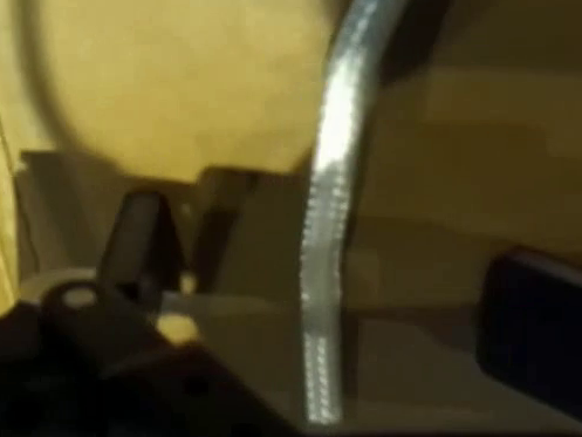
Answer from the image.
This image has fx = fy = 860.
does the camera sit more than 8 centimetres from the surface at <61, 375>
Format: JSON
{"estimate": true}
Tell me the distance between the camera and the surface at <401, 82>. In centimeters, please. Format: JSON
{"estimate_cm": 14.1}
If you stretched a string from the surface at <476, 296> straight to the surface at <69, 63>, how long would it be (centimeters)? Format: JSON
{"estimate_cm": 8.0}
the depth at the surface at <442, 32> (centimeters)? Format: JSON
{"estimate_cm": 13.7}
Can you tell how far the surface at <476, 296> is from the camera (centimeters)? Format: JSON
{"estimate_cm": 15.3}
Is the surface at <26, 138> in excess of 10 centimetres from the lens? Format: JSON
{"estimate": true}
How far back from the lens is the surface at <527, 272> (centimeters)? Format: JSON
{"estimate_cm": 13.8}
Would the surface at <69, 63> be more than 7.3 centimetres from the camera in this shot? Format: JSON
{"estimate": true}
